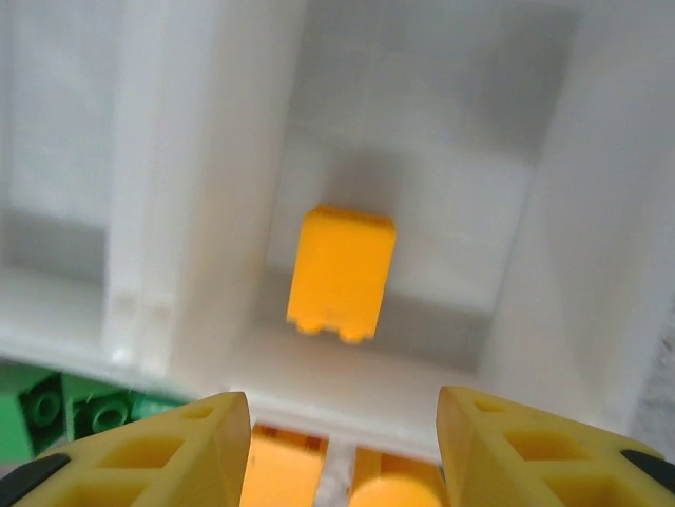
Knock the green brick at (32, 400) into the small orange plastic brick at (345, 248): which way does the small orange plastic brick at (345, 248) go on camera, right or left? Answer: Right.
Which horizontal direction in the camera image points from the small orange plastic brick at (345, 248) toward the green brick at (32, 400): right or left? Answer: Left.
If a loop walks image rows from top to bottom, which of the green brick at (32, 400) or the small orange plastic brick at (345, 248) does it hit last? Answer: The green brick.
